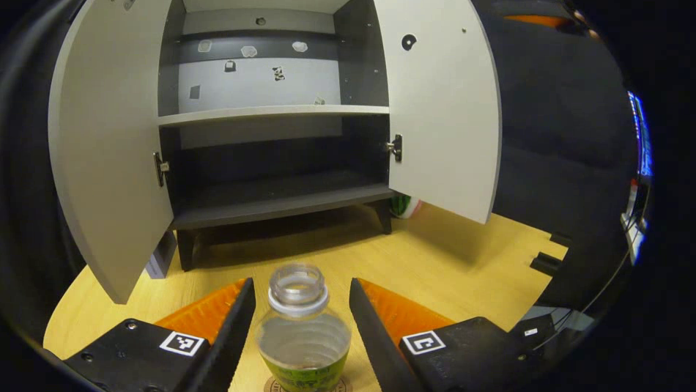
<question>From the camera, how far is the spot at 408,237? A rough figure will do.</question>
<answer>53cm</answer>
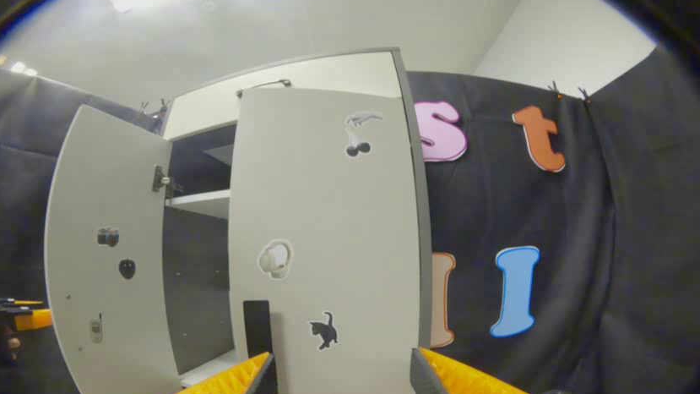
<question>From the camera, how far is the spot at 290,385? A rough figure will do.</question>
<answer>31cm</answer>
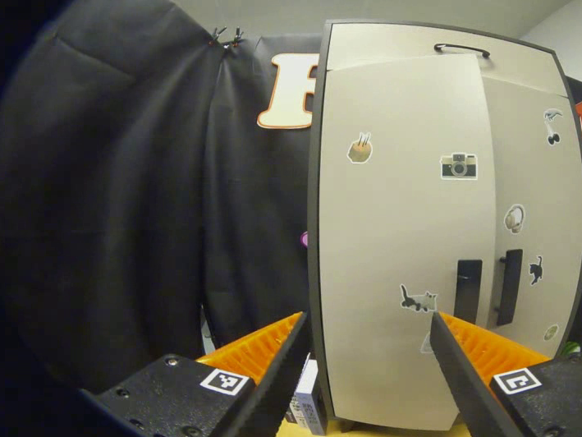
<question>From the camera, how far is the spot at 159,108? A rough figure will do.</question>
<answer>57cm</answer>
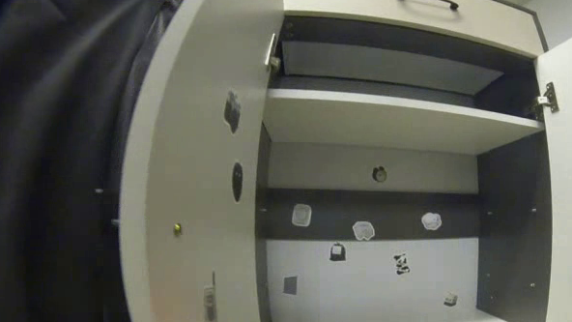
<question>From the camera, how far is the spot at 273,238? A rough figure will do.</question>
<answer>60cm</answer>
